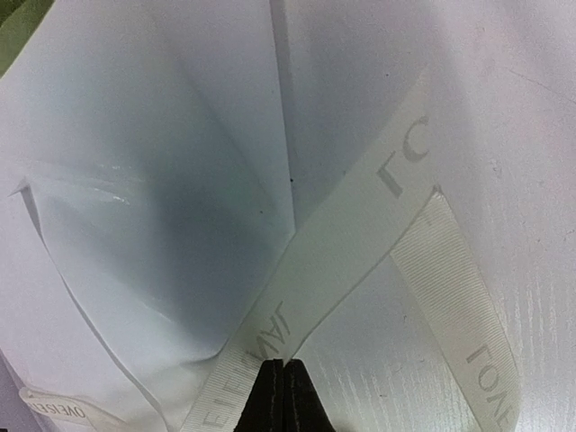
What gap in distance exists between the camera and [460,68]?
0.07m

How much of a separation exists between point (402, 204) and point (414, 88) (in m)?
0.04

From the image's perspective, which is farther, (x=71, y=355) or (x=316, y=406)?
(x=71, y=355)

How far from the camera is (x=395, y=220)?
3.52 inches

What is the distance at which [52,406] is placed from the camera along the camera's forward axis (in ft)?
0.47

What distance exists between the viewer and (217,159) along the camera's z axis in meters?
0.11

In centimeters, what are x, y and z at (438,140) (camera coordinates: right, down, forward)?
(4.7, -2.2, 8.2)

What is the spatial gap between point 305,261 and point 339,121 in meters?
0.05

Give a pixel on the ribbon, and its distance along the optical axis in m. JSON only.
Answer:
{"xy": [342, 234], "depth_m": 0.096}

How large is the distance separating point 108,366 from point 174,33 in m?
0.16

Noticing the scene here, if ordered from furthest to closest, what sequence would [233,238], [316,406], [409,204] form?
[233,238]
[409,204]
[316,406]

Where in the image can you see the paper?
(162, 180)

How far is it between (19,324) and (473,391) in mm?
232

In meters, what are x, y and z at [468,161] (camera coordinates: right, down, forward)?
(0.055, -0.016, 0.079)

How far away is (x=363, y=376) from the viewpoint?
105mm

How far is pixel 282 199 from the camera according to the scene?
105mm

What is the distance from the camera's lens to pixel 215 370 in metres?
0.12

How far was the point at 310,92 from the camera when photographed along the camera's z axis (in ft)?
0.31

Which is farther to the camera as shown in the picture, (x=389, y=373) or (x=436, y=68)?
(x=389, y=373)
